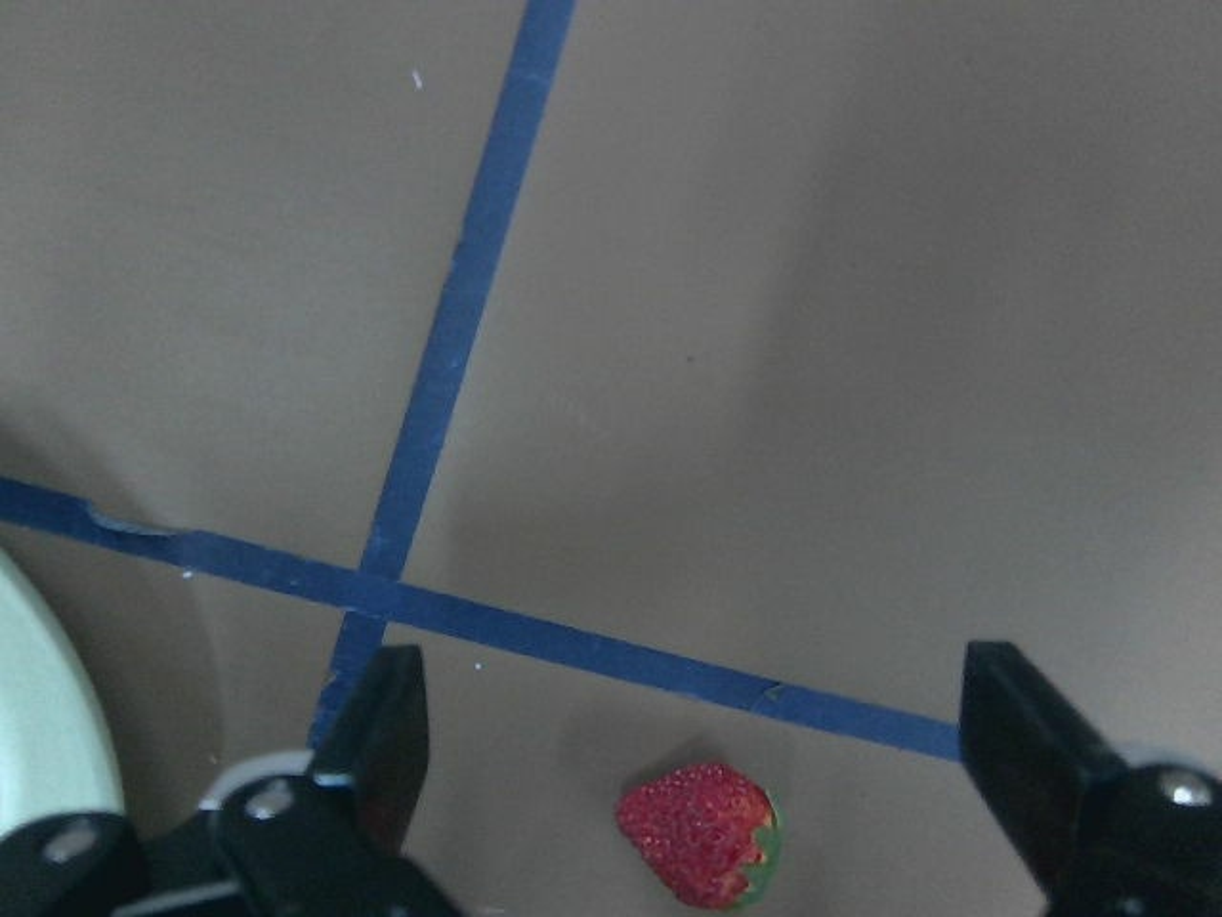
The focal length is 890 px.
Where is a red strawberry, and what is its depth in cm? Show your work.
Pixel: (701, 822)
Edge pixels: (658, 873), (762, 790)
Span in the image = sqrt((762 - 658)^2 + (873 - 790)^2) = 133 px
True span: about 3.1 cm
Distance from the camera = focal length * true span / span in the image = 890 * 3.1 / 133 = 20.7 cm
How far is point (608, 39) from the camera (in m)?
0.19
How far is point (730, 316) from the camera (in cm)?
20.4
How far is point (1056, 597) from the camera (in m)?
0.23
